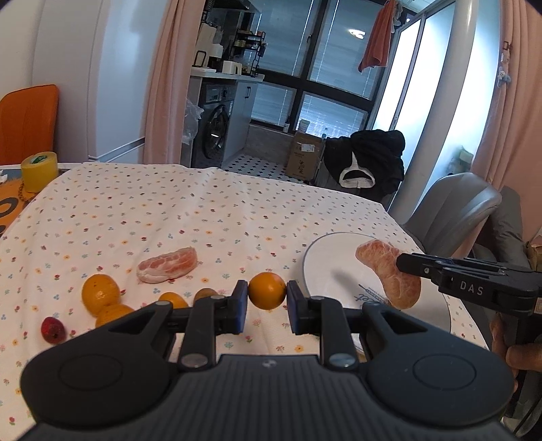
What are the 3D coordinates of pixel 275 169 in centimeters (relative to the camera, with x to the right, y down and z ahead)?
(7.3, -61.1, 262.7)

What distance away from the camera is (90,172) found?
1.281 ft

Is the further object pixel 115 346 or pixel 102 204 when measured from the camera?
pixel 102 204

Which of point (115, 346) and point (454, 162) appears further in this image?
point (454, 162)

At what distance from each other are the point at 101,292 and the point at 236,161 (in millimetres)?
2471

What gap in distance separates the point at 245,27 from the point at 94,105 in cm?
234.9

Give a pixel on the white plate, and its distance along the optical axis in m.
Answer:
(325, 257), 0.306 m

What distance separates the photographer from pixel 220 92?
1.614 m

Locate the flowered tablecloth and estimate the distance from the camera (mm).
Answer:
[203,210], 376 mm

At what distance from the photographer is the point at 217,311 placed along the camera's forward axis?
10.4cm

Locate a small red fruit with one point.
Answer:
(52, 330)

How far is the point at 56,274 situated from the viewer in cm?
20.2

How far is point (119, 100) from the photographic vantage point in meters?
0.759

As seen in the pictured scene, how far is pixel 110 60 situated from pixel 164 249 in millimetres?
818

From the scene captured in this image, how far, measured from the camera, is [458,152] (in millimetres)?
1037

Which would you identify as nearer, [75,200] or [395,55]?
[75,200]

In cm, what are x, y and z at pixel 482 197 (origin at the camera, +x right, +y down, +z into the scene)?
(89.7, -12.5, 77.4)

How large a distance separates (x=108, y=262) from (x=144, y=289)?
59 mm

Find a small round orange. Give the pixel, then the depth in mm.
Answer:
(266, 295), 142 mm

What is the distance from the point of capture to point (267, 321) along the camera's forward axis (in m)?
0.232

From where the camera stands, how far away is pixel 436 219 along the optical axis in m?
1.038

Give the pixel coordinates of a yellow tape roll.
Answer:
(39, 171)

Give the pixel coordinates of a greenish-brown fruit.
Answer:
(206, 293)
